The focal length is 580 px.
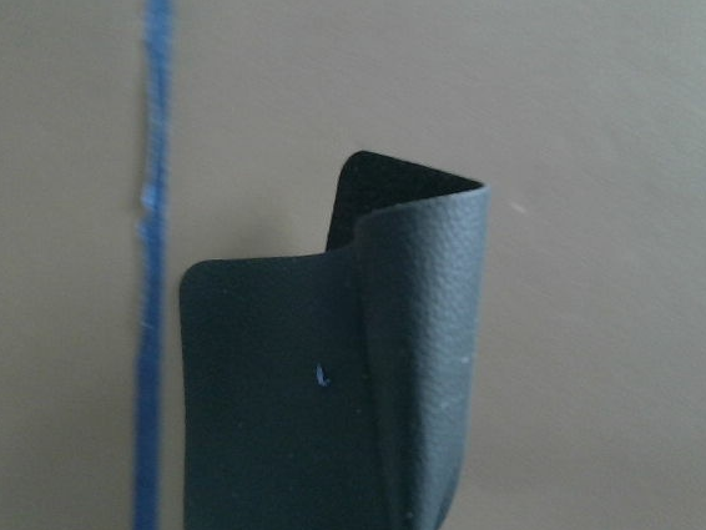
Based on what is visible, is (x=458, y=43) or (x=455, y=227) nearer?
(x=455, y=227)

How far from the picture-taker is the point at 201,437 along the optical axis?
184mm

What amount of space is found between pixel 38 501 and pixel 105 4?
184 mm

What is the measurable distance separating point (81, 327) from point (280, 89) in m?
0.111

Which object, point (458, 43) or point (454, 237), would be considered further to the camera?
point (458, 43)

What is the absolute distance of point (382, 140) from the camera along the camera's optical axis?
18.8cm

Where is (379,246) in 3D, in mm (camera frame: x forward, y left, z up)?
(113, -5, 4)

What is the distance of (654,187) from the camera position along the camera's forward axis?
17.4 cm

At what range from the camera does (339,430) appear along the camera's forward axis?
5.90 inches

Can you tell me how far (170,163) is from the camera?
0.665 ft

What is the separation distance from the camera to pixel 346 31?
0.190 meters

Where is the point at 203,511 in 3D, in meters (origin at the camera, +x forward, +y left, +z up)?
(0.186, 0.049, -0.080)

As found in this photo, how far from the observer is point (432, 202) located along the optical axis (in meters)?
0.108

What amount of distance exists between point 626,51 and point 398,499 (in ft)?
0.478

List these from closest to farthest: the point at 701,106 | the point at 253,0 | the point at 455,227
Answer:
the point at 455,227 → the point at 701,106 → the point at 253,0

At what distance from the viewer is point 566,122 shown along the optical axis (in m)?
0.178

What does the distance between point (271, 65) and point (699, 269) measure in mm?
149

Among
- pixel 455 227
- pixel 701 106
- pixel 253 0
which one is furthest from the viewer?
pixel 253 0

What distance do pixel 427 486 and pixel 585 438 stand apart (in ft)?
0.280

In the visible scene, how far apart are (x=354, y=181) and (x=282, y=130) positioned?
0.174 feet

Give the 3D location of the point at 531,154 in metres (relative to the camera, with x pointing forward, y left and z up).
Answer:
(0.180, -0.056, 0.035)

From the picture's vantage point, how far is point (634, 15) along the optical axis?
6.85 inches
